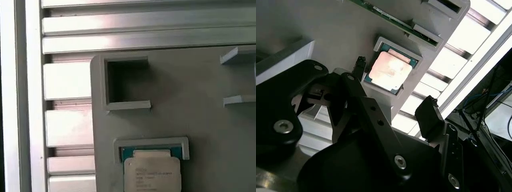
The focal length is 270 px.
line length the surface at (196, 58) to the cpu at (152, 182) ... 0.105m
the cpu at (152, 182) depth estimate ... 0.198m
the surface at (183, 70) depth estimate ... 0.217m
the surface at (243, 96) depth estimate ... 0.174m
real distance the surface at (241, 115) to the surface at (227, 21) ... 0.082m
